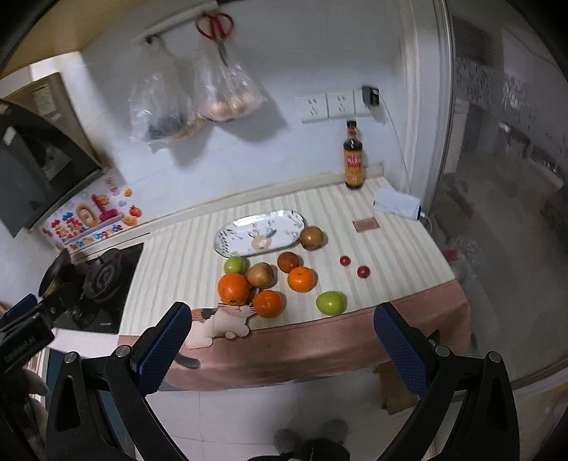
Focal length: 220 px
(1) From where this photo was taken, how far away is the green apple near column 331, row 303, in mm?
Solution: The green apple near column 331, row 303 sits about 435 millimetres away.
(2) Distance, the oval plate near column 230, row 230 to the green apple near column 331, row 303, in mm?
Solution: Somewhere around 394 millimetres.
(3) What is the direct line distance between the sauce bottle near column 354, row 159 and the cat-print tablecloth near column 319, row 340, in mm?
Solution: Best guess: 525 millimetres.
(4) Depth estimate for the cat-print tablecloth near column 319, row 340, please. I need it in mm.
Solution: Approximately 419 millimetres.
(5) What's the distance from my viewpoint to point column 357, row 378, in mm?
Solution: Its depth is about 933 millimetres.
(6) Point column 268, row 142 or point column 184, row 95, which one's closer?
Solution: I'd say point column 184, row 95.
